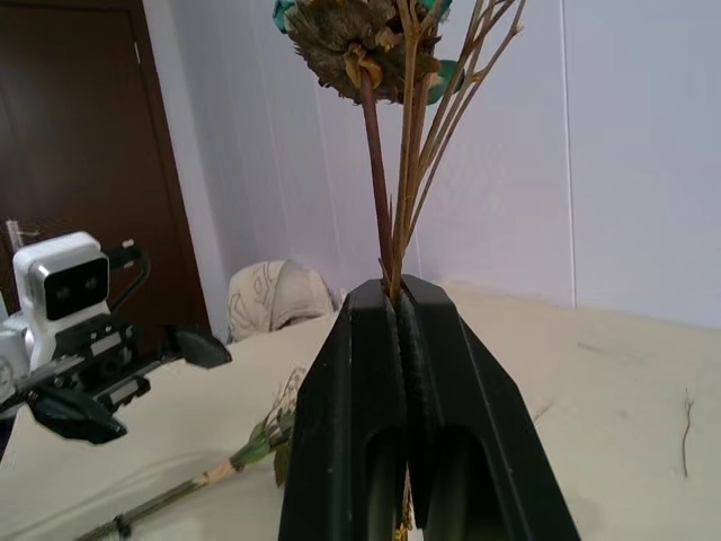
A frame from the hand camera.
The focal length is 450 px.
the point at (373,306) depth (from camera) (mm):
80
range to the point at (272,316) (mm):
1274
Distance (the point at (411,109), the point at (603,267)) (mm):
655
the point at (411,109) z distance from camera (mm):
101
